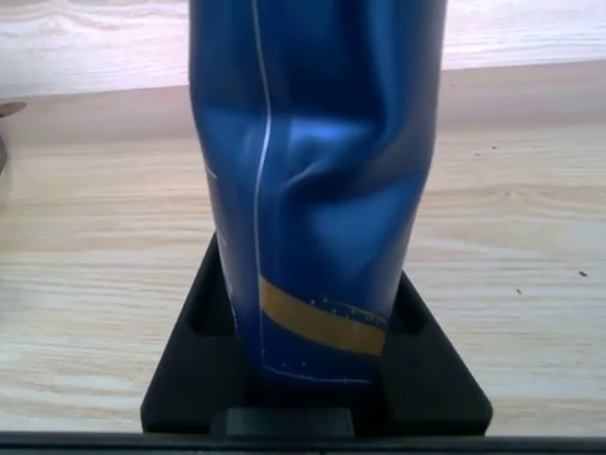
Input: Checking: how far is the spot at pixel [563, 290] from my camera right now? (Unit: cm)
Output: Approximately 21.3 cm
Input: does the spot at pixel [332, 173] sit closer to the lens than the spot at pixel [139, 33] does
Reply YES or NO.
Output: YES
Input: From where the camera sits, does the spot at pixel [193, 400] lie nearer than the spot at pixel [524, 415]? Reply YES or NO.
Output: YES
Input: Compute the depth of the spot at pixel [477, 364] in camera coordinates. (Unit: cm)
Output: Approximately 18.4 cm
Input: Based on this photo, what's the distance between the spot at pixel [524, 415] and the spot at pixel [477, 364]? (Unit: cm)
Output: Approximately 2.4 cm
